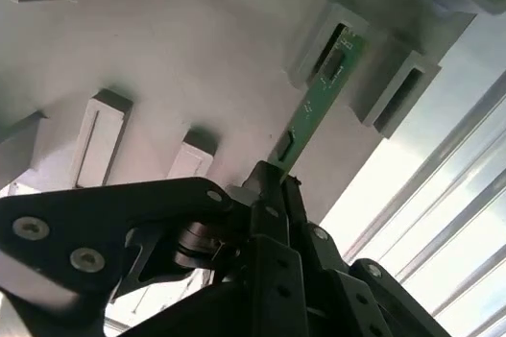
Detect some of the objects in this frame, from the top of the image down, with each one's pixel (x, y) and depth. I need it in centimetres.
- gray plastic slotted block: [390, 76]; 15.9 cm
- white rectangular block: [107, 114]; 18.1 cm
- white rectangular block: [190, 160]; 19.2 cm

